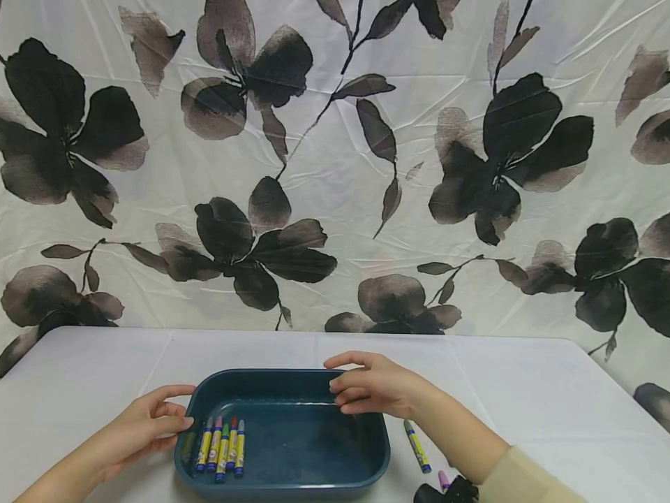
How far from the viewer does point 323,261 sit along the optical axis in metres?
0.567

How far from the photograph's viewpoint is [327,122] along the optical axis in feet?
1.458

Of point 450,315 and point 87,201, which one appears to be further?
point 450,315

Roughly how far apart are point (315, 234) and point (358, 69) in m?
0.254

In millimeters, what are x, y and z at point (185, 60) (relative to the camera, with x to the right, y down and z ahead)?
(-179, -255, 393)

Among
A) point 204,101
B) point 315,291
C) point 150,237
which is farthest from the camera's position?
point 315,291

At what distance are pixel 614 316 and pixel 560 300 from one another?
0.280 ft

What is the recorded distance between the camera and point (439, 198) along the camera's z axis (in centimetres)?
52.5

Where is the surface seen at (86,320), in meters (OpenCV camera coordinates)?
(-0.462, 0.144, 0.601)

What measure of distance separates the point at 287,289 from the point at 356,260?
0.134 meters

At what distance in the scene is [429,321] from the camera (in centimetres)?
66.5

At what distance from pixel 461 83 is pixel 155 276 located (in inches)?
22.03

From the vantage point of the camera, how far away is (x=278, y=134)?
45.4cm

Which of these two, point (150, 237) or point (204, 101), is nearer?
point (204, 101)

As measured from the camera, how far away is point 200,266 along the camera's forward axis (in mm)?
554

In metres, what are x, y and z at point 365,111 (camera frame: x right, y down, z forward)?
(0.039, -0.201, 0.441)

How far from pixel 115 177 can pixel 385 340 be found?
54.2 centimetres

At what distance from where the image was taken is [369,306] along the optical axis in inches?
24.66

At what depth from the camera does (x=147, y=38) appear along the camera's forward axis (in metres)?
0.382

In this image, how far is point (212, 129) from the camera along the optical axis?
1.442ft

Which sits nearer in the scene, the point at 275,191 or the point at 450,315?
the point at 275,191

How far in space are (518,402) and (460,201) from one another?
0.356 m

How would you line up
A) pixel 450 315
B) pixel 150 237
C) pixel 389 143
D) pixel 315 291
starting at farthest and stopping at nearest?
pixel 450 315, pixel 315 291, pixel 150 237, pixel 389 143
